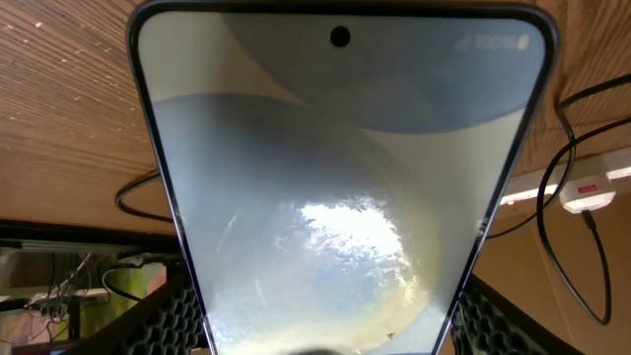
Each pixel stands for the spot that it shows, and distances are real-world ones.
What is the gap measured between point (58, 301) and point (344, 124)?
4.984 feet

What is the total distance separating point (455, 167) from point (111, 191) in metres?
0.304

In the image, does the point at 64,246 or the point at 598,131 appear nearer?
the point at 598,131

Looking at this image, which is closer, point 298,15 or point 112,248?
point 298,15

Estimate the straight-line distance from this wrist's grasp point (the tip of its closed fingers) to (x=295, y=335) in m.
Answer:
0.016

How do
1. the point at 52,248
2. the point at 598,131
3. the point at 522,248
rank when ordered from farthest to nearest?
the point at 522,248
the point at 52,248
the point at 598,131

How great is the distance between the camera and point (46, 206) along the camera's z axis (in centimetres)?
29.9

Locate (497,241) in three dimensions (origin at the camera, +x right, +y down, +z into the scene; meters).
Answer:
(0.459, 0.159, 0.807)

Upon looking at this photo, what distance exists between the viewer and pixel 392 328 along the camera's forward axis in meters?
0.095

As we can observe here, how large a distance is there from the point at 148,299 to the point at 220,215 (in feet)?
0.081

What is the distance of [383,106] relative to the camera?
0.063 m

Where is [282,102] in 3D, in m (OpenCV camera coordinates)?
(-0.007, -0.015, 0.063)

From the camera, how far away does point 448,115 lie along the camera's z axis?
63 mm

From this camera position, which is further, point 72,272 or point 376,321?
point 72,272

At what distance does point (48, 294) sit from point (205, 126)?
1.432 meters

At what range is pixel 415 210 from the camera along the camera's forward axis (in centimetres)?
7.5

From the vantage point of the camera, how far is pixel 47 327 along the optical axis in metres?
1.290

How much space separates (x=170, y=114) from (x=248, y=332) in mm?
69

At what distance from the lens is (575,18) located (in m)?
0.155

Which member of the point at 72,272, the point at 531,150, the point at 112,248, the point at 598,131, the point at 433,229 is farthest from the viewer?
the point at 72,272

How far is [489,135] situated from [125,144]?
0.219m

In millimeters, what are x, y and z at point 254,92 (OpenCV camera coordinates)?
(-12, -17, 62)

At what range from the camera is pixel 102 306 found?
141.1cm

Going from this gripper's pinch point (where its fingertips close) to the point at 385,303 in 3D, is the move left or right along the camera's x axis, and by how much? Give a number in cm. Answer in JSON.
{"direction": "right", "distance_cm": 2.0}

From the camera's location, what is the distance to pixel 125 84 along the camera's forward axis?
0.158 meters

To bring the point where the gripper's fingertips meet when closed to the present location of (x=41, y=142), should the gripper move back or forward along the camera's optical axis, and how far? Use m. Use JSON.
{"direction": "forward", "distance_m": 0.101}

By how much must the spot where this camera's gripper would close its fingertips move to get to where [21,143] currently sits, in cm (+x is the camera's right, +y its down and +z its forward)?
(-17.9, -5.5, 9.9)
